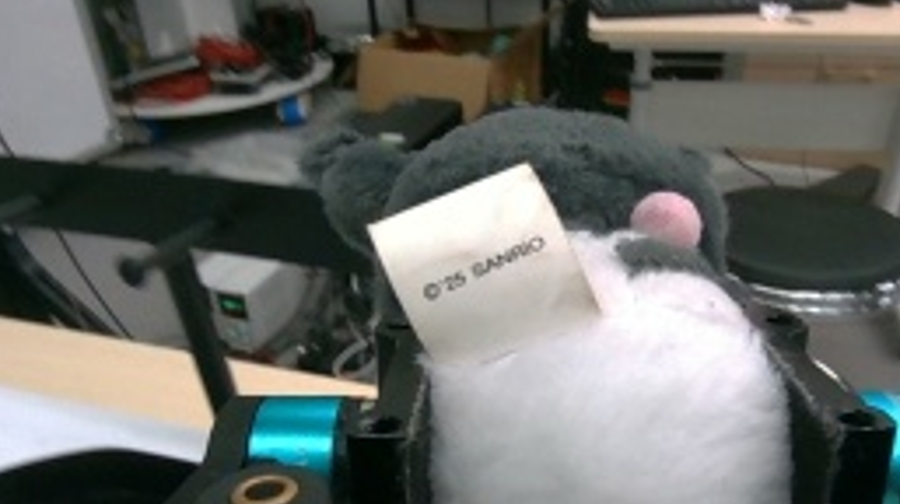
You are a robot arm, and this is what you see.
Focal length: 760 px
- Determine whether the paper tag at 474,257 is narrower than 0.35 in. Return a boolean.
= false
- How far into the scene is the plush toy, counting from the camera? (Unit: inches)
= 3
